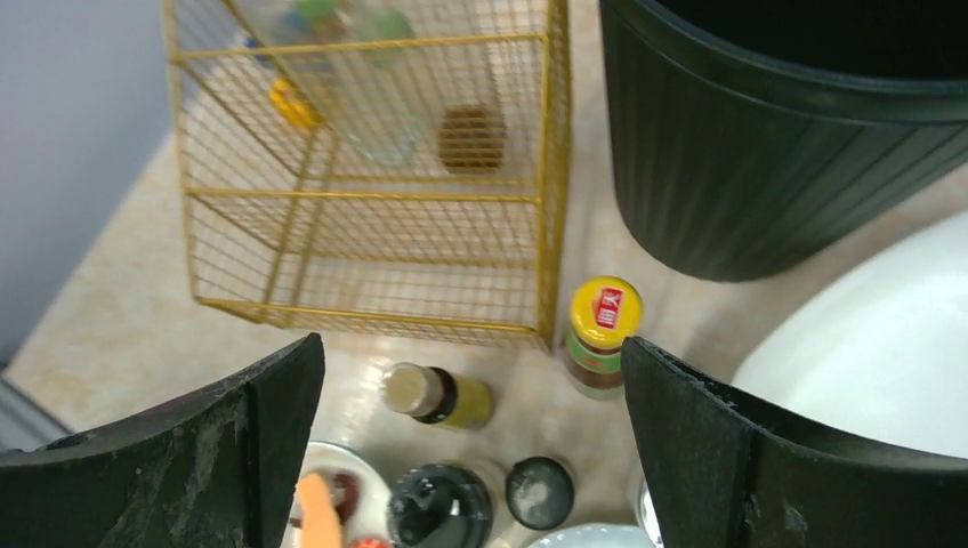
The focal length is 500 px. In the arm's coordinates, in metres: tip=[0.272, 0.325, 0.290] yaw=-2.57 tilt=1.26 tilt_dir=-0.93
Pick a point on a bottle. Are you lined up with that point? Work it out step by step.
Bottle: at (442, 399)
Where the gripper would land, going straight down: (551, 427)
Error right in the picture ≈ -0.054 m
Error up in the picture ≈ 0.006 m
Picture right, in the arm's axes = (cos(yaw), sin(yaw)) = (cos(-2.57), sin(-2.57)) = (-0.841, -0.541)
Picture up, in the arm's axes = (-sin(yaw), cos(yaw)) = (0.541, -0.841)
Move = error right × picture right + error up × picture up = -0.054 × (-0.841, -0.541) + 0.006 × (0.541, -0.841) = (0.049, 0.024) m
Target = tip + move = (0.272, 0.325) + (0.049, 0.024) = (0.321, 0.349) m
Length of the move = √(0.049² + 0.024²) = 0.055 m
Lined up (within 0.02 m)? 0.055 ≥ 0.02, so no
